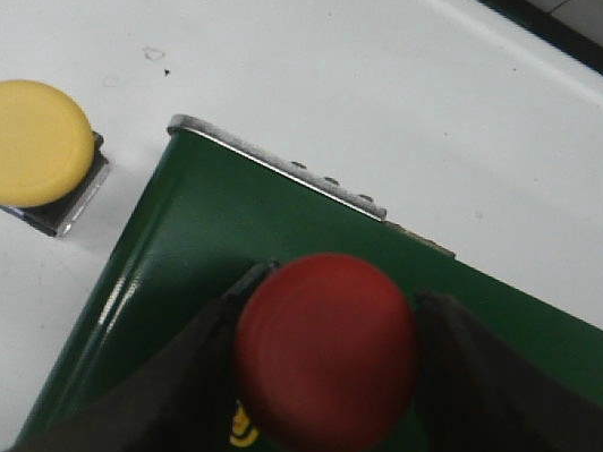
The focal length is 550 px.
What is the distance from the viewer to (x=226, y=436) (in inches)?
4.41

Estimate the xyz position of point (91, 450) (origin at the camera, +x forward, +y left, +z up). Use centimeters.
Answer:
(6.9, 2.5, -2.7)

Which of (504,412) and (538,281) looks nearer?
(504,412)

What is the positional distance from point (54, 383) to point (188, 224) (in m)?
0.060

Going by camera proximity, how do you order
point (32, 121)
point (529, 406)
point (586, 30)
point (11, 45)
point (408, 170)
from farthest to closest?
point (586, 30) → point (408, 170) → point (11, 45) → point (32, 121) → point (529, 406)

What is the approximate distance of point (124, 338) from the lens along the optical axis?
0.569ft

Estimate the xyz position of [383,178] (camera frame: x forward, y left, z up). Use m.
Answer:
(0.280, -0.042, 0.024)

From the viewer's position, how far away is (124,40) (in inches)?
9.98

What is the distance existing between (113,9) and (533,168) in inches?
9.07

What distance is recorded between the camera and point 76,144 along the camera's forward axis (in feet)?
0.560

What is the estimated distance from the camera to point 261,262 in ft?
0.614

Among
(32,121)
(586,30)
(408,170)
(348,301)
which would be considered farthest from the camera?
(586,30)

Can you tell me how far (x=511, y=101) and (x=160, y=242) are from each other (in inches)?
8.71

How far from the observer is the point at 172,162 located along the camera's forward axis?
187 millimetres

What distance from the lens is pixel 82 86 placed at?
246mm

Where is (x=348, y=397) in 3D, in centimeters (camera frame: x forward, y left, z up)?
(10.7, -0.9, -3.3)

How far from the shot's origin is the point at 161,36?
25.8 cm

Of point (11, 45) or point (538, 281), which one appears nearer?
point (11, 45)

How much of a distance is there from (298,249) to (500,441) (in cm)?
12.0

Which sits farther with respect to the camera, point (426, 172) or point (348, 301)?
point (426, 172)

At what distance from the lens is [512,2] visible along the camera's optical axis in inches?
12.39

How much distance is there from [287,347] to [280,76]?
7.50 inches

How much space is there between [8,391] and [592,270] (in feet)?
0.957
